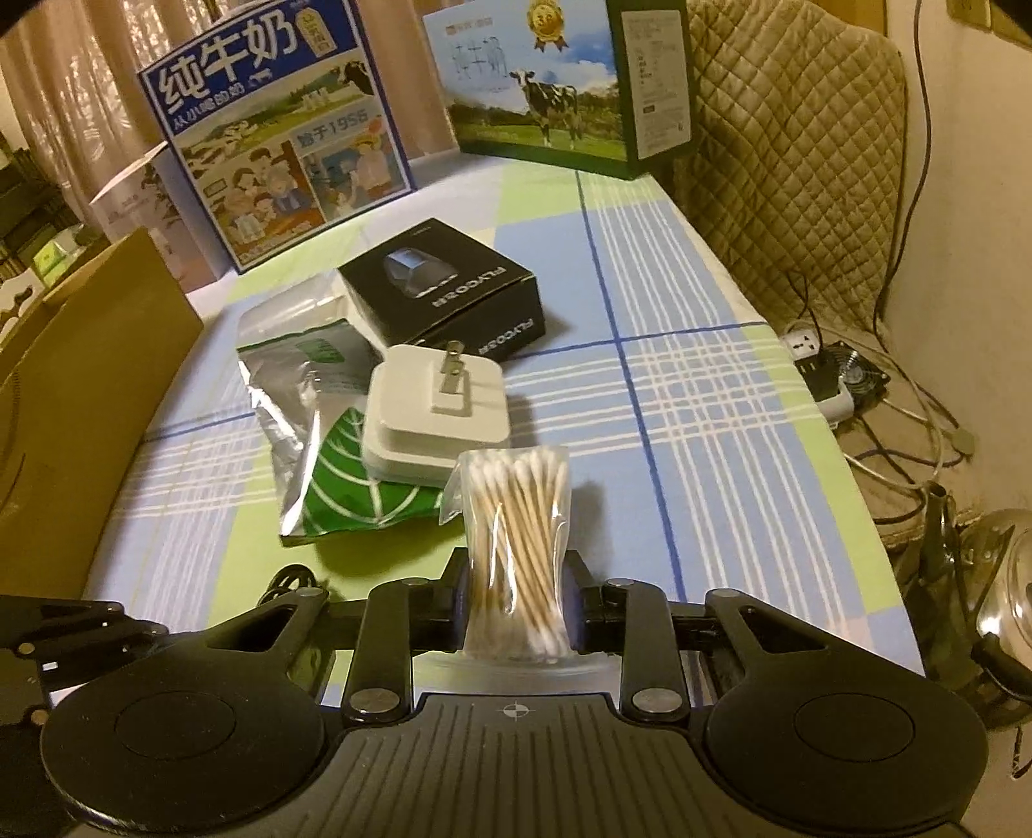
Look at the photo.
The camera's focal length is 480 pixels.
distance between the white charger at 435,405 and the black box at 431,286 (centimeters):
9.4
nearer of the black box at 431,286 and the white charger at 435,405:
white charger
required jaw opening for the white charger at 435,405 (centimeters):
6.1
